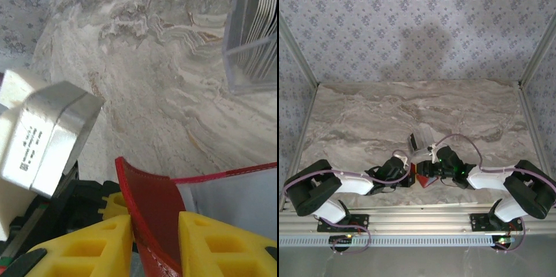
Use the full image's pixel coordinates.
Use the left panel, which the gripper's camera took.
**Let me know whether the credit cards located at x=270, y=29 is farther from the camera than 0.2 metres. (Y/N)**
N.

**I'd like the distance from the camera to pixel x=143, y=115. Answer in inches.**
8.1

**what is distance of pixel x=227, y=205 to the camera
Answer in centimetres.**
12.5

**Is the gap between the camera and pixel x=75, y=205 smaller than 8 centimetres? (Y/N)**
N.

